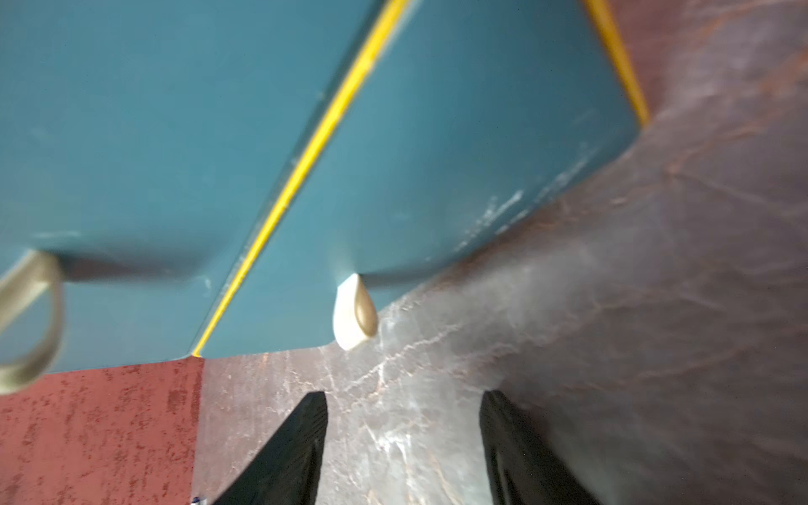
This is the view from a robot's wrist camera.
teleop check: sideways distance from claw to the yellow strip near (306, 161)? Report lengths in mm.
left: 18 millimetres
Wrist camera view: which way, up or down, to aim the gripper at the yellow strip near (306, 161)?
up
